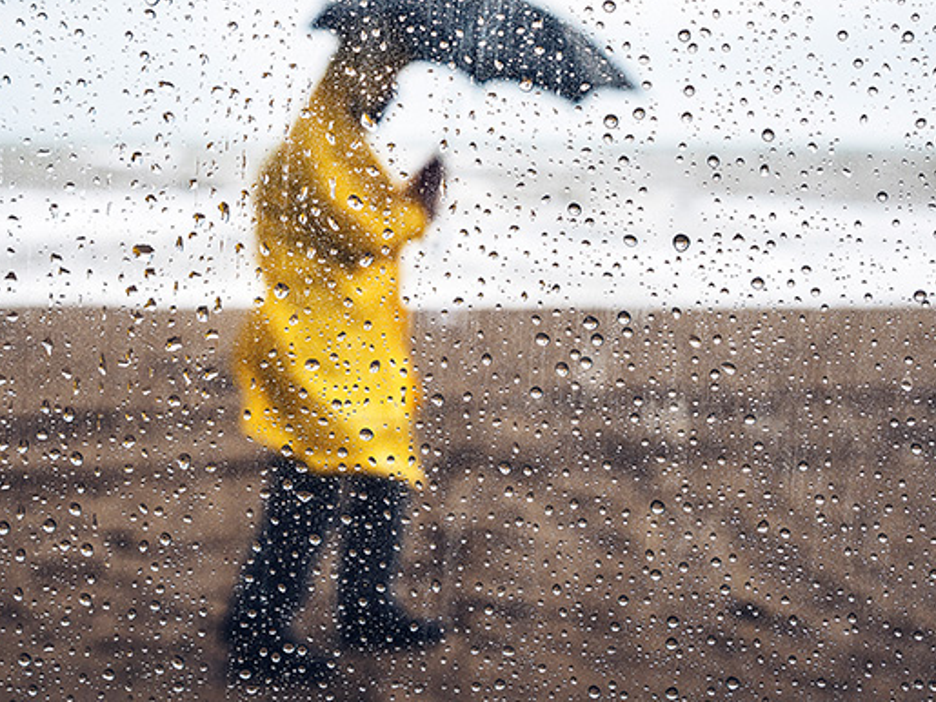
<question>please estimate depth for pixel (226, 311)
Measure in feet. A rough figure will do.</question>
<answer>9 ft</answer>
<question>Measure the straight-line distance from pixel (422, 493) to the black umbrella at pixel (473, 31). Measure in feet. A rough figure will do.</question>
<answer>4 ft</answer>
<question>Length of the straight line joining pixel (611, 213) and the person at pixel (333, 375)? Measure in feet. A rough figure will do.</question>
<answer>3 ft</answer>
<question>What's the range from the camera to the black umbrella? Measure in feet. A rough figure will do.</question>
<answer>9 ft</answer>
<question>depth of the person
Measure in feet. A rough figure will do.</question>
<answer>9 ft</answer>
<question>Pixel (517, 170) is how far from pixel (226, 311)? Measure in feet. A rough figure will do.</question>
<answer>3 ft</answer>
